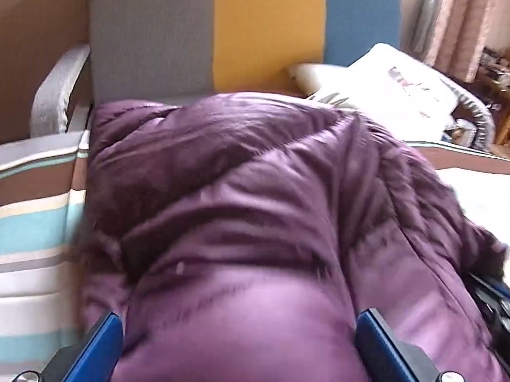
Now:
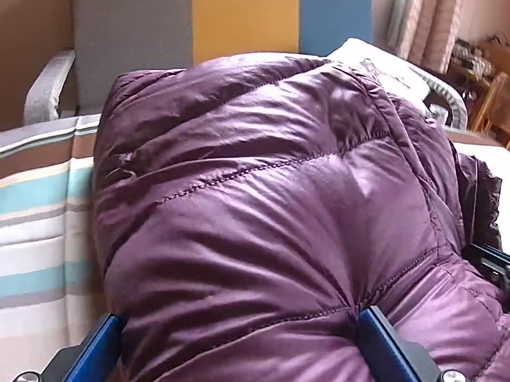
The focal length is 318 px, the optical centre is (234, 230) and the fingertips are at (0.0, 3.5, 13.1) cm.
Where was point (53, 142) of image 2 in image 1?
[55, 164]
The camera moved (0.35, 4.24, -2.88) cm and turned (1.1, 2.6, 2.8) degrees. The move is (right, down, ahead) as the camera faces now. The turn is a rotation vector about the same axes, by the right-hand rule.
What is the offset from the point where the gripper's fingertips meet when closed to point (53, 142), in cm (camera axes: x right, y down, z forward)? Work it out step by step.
Match in image 1: (55, 164)
Lens distortion: too large to triangulate
Depth: about 27.7 cm
Right of the camera: about -18.4 cm
Down from the camera: about -9.0 cm
Offset = (right, down, depth) - fingertips = (-18.4, -9.0, 27.7) - (0.0, 3.5, 13.1) = (-18.4, -12.5, 14.6) cm
If I closed now, would that point be between the fingertips? no
